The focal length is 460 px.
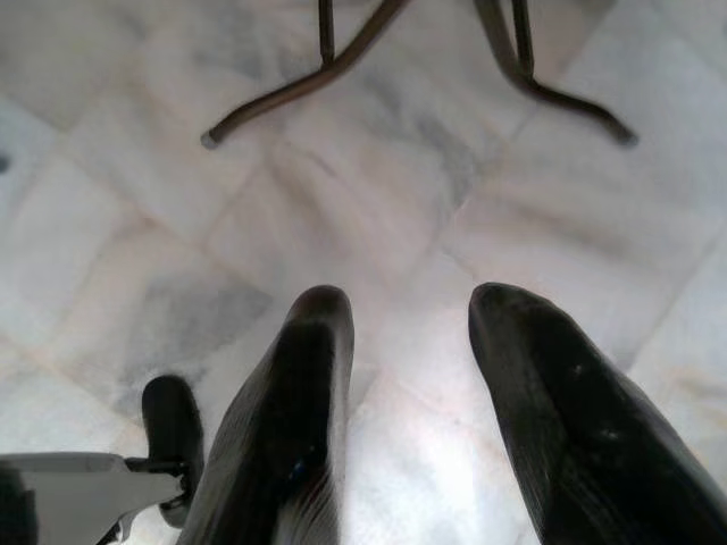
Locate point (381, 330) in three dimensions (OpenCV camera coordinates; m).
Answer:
(0.023, 0.091, 0.664)

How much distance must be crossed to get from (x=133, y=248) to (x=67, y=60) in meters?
0.426

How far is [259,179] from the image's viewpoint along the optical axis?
0.703m

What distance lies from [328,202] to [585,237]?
0.392 m

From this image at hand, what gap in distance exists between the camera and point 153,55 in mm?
805

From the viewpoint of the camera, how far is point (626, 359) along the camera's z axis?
26.23 inches

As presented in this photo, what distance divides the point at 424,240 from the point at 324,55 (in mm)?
288

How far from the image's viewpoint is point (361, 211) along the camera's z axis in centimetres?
69.4

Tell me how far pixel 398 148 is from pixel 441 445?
1.449ft

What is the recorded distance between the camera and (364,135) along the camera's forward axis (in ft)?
2.338

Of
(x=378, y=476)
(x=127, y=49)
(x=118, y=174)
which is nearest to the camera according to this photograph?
(x=378, y=476)

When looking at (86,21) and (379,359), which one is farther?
(86,21)

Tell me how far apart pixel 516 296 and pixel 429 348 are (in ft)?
1.929

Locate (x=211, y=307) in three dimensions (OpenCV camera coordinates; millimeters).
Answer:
(-224, 57, 670)

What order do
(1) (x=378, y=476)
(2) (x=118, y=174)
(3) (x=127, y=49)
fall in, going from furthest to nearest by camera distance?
(3) (x=127, y=49), (2) (x=118, y=174), (1) (x=378, y=476)

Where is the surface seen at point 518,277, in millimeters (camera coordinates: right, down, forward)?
(227, 14, 679)

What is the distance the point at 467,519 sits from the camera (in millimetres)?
625

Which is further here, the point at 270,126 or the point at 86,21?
the point at 86,21

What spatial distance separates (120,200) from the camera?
0.701 meters

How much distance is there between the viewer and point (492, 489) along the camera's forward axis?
63.2 cm

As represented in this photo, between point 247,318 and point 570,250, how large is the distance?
491 mm

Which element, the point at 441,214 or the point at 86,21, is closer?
the point at 441,214

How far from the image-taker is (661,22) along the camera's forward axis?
32.54 inches
